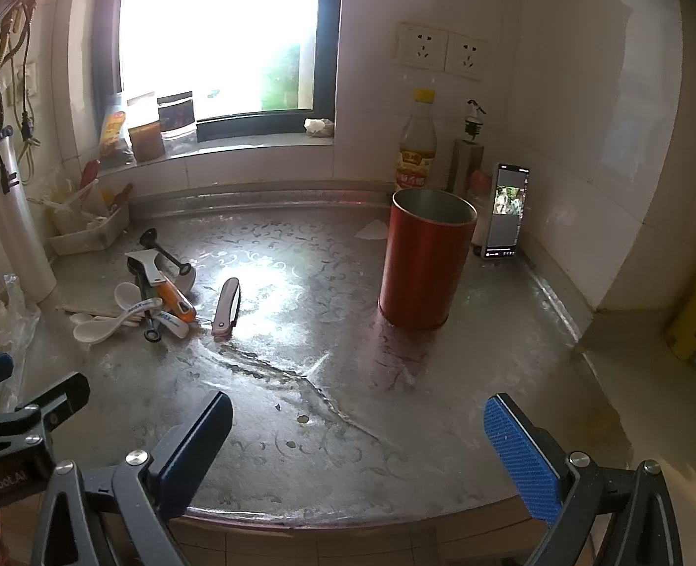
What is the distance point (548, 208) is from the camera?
403 millimetres

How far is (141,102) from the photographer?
425mm

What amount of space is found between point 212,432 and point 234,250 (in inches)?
15.83

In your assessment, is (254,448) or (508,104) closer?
(254,448)

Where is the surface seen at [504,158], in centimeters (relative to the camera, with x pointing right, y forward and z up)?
(30.5, 50.9, 25.1)

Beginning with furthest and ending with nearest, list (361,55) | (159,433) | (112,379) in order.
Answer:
(361,55) → (112,379) → (159,433)

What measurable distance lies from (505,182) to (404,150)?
0.176 meters

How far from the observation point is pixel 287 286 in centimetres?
38.8

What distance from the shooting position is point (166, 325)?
11.89 inches

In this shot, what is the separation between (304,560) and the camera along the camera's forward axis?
623 millimetres

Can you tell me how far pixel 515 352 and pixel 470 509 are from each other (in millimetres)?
196

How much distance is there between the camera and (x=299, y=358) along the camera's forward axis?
0.300 metres

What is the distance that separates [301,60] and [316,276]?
19.73 inches

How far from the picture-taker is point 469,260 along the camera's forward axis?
1.534 feet

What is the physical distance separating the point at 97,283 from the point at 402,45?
648mm

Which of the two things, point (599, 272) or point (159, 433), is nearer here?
point (159, 433)

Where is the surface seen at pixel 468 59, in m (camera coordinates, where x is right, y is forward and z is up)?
(0.211, 0.407, 0.409)

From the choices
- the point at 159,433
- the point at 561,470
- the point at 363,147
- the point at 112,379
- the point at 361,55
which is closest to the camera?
the point at 561,470

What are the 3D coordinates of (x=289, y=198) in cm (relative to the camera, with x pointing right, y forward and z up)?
(-11.3, 56.9, 16.5)

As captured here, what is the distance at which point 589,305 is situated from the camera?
0.318 metres

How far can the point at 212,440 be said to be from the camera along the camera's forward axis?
0.283ft

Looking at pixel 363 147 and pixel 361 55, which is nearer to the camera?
pixel 361 55

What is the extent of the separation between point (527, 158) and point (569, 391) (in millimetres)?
393
